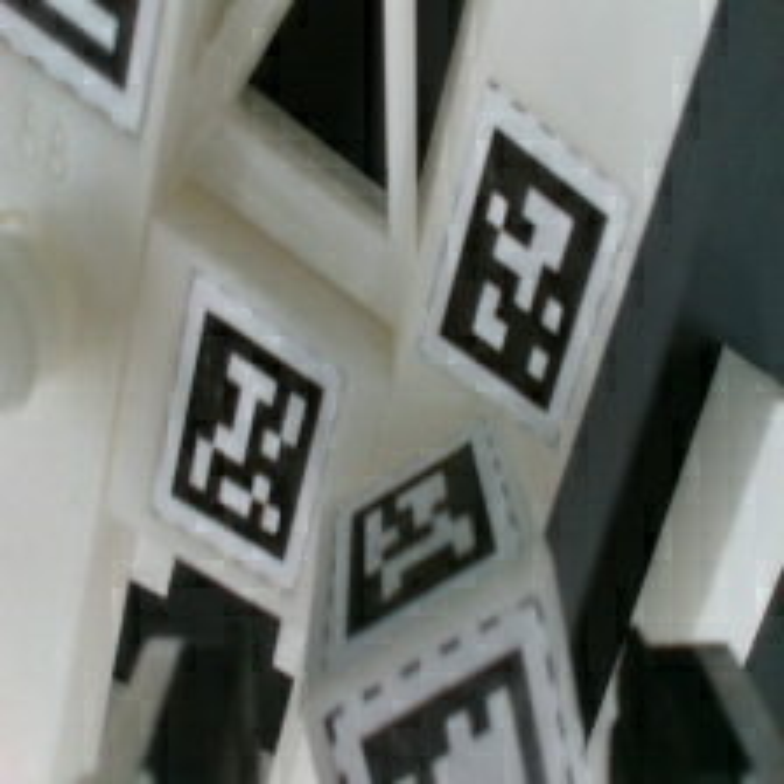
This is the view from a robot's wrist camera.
If the image were flipped so that left becomes right, which side of the white tagged block at pixel (x=446, y=656) would the large square black-and-white tag at pixel (x=253, y=411) be on, left or right?
=> right
Is the large square black-and-white tag at pixel (x=253, y=411) less or more of a hazard to an arm working on the right side of the view than to one on the left?
=> less
